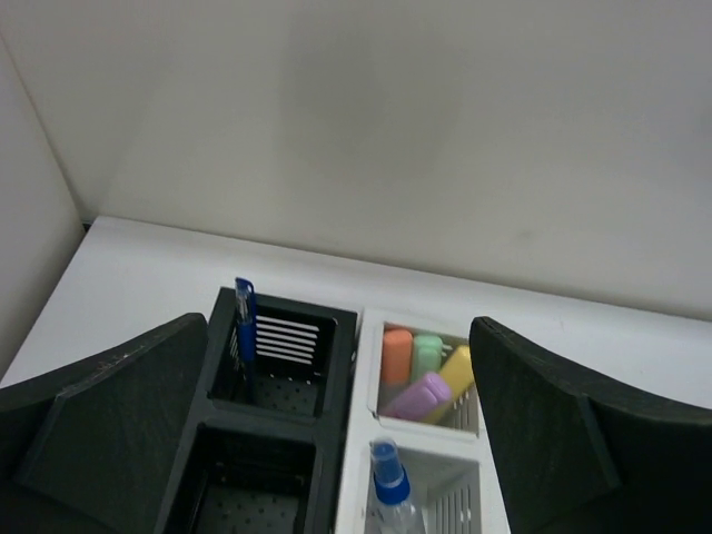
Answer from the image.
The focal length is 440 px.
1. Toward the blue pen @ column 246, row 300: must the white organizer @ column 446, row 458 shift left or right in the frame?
Left.
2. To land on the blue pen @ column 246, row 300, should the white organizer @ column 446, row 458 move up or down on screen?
Up.
